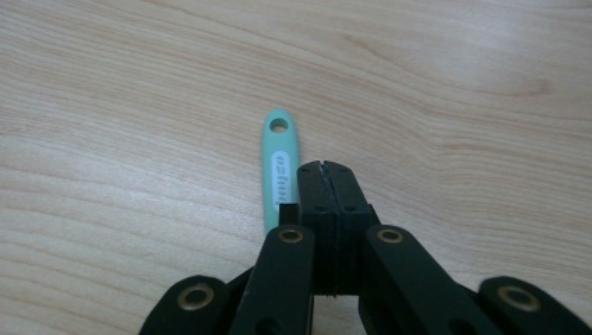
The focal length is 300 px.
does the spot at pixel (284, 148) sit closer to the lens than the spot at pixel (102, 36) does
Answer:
yes
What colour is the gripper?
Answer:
Black, with brass-coloured rings
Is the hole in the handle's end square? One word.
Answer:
Round
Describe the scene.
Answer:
A black gripper reaches in from the bottom of the view over a pale wood-grain surface. Behind its closed jaws lies a teal-green handle with a hole at its end and a whitish label. The rest of the surface in view is bare.
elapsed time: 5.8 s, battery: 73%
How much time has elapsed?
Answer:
The elapsed time is 5.8 seconds.
